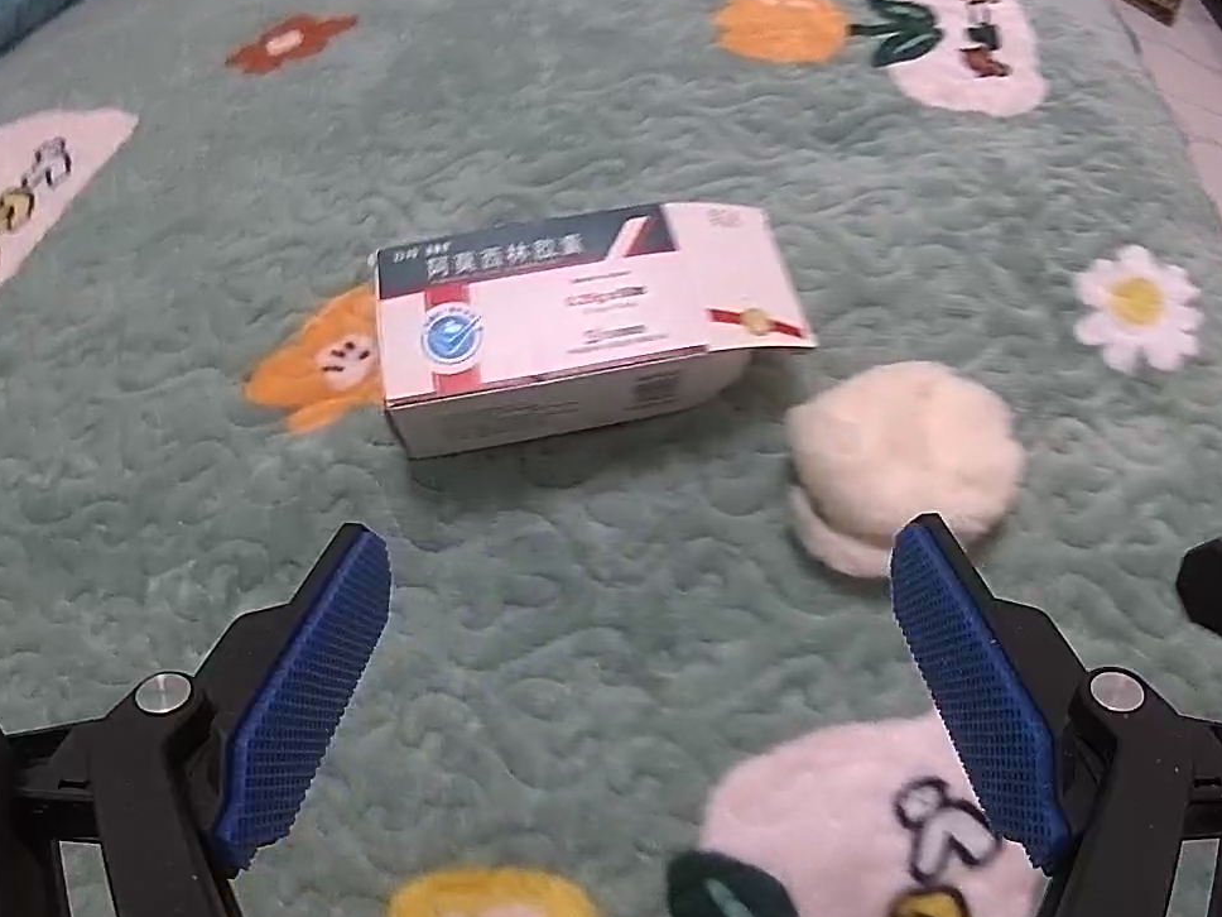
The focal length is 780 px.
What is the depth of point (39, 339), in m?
0.291
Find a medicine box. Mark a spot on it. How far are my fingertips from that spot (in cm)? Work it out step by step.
Where the fingertips would meet: pixel (633, 547), depth ~ 13.1 cm
Medicine box: pixel (563, 329), depth ~ 24.2 cm
Forward = object depth - fingertip depth = 24.2 - 13.1 = 11.1 cm
Right of the fingertips ~ -2.2 cm
Down from the fingertips ~ -4.0 cm
Total distance = sqrt(forward**2 + right**2 + down**2) = sqrt(11.1**2 + (-2.2)**2 + (-4.0)**2) = 12.0 cm
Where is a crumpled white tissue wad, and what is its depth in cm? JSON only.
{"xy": [905, 462], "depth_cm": 23.0}
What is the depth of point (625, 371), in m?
0.241
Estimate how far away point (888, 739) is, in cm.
19.9
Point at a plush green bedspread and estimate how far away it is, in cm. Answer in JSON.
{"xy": [197, 486], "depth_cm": 25.2}
